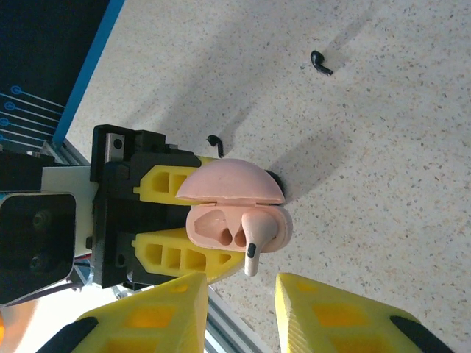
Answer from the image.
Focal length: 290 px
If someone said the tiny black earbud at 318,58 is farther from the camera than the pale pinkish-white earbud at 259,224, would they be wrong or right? right
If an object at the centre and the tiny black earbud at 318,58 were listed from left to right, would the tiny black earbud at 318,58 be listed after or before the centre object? after
